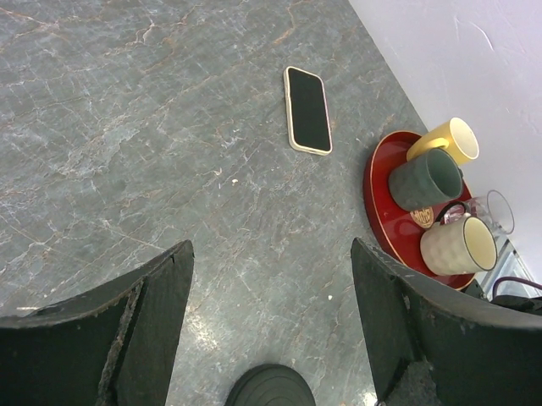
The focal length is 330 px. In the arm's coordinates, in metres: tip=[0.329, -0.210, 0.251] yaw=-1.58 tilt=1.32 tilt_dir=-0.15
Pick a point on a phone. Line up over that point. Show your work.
Phone: pixel (306, 109)
Spot straight below the gripper: (164, 303)
Gap right in the picture ≈ 0.181 m
Gap up in the picture ≈ 0.309 m
Picture right, in the arm's axes = (cos(yaw), sin(yaw)) = (cos(-1.58), sin(-1.58)) = (-0.009, -1.000)
Picture up, in the arm's axes = (-sin(yaw), cos(yaw)) = (1.000, -0.009)
Move = gap right * picture right + gap up * picture up = 0.181 * (-0.009, -1.000) + 0.309 * (1.000, -0.009) = (0.307, -0.184) m
Target = tip + move = (0.329, -0.210) + (0.307, -0.184) = (0.636, -0.394) m
Distance to move = sqrt(0.307^2 + (-0.184)^2) = 0.358 m
Lined up before the move (within 0.02 m)? 0.358 >= 0.02, so no
